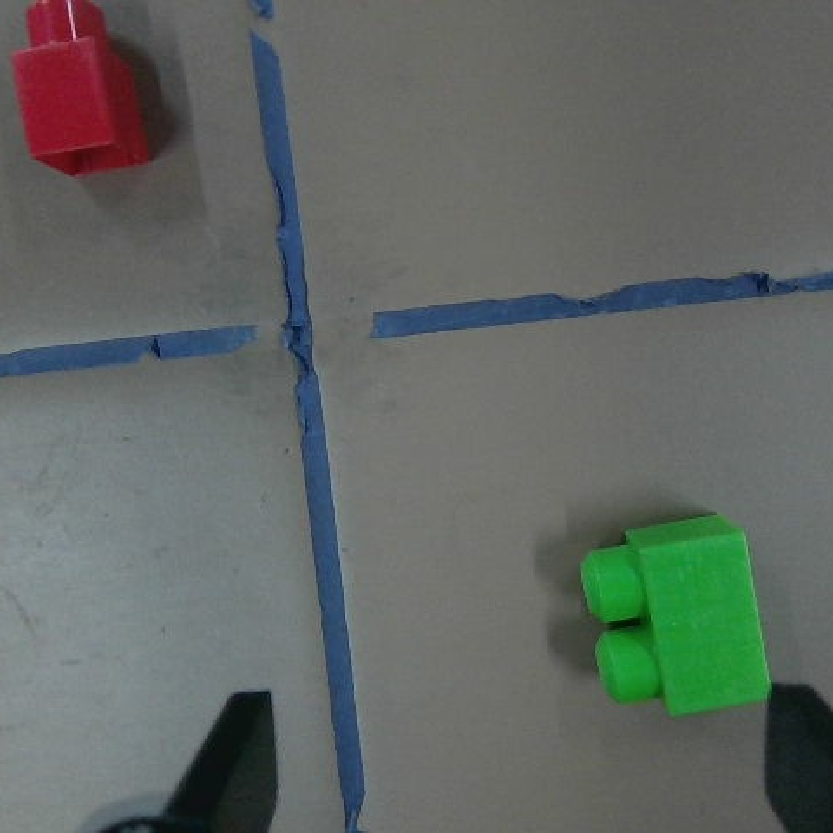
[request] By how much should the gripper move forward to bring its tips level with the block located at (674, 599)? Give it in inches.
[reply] Approximately 4.8 inches.
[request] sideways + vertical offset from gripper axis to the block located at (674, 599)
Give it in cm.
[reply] You'd move 6.4 centimeters right and 2.1 centimeters down.
